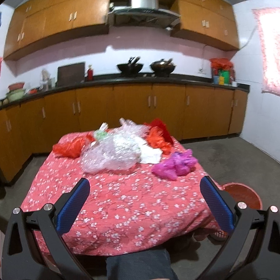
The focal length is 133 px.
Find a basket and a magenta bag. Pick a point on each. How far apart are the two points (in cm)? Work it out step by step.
Basket: at (242, 196), depth ≈ 55.6 cm
Magenta bag: at (175, 166), depth ≈ 35.4 cm
Offset in the image plane ≈ 53.8 cm
Depth offset = 55.6 − 35.4 = 20.2 cm
Distance = √(offset in the image plane² + depth offset²) = √(53.8² + 20.2²) = 57.5 cm
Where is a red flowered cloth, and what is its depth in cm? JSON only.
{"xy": [124, 200], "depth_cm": 28.1}
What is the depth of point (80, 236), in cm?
19.0
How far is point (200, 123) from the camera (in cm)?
153.1
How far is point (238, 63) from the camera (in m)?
1.511
